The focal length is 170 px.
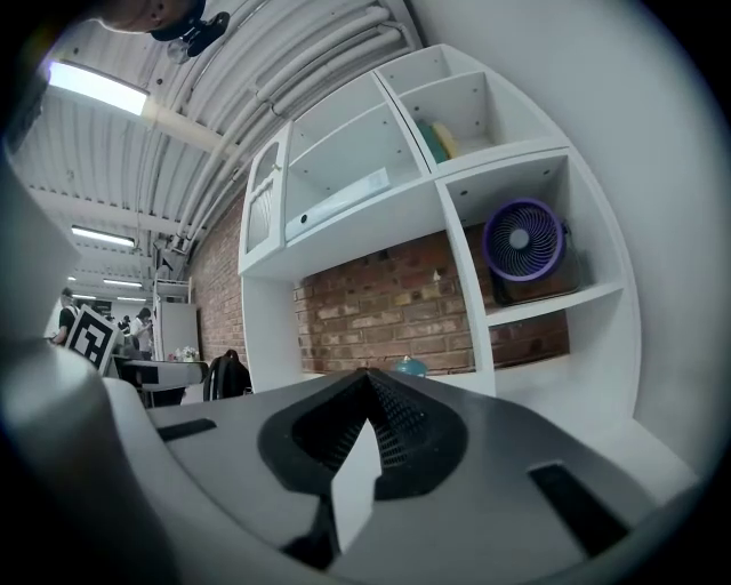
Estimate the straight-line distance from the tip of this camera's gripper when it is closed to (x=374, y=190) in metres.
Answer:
0.334

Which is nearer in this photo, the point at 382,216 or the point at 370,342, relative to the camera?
the point at 382,216

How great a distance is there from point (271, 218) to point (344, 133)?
0.356 metres

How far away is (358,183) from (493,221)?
0.972 feet

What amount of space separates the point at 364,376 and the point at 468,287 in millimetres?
228

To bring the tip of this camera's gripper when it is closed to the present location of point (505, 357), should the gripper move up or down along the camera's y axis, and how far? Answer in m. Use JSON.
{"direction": "down", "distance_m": 0.172}

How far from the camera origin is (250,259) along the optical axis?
1.759ft

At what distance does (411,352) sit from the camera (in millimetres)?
583

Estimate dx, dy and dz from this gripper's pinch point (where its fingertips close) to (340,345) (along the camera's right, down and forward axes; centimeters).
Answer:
(-10.6, 21.2, 61.8)

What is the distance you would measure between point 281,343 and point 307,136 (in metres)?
0.965

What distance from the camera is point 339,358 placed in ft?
2.368

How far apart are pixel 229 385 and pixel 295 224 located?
916mm

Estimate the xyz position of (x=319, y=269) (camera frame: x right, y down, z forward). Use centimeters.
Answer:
(-19.5, -6.5, 69.1)

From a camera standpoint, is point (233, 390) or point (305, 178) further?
point (233, 390)

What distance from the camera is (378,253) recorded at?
679mm

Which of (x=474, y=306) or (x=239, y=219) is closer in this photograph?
(x=474, y=306)

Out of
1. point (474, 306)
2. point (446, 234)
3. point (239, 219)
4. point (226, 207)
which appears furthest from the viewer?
point (226, 207)

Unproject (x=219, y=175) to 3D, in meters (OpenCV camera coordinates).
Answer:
(-1.486, -1.108, 1.248)

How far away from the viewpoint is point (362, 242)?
20.29 inches

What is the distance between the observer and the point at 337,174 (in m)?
0.599

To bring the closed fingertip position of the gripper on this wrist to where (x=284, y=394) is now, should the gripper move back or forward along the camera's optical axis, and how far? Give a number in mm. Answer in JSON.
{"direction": "back", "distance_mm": 38}

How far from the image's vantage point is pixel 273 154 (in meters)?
0.601

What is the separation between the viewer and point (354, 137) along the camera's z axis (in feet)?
1.485

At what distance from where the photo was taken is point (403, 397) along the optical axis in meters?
0.071

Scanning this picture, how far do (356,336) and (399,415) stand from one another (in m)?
0.639

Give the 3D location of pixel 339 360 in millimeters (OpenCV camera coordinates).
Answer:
(-120, 334, 722)

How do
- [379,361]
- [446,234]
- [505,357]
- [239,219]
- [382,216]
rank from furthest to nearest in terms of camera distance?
1. [239,219]
2. [379,361]
3. [446,234]
4. [505,357]
5. [382,216]
